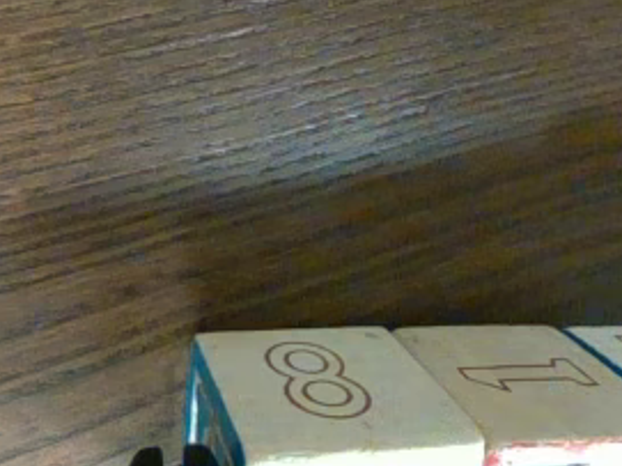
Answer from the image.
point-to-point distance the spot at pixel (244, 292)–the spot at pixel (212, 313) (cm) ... 0.6
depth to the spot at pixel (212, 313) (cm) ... 11.1
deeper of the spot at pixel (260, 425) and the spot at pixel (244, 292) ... spot at pixel (244, 292)
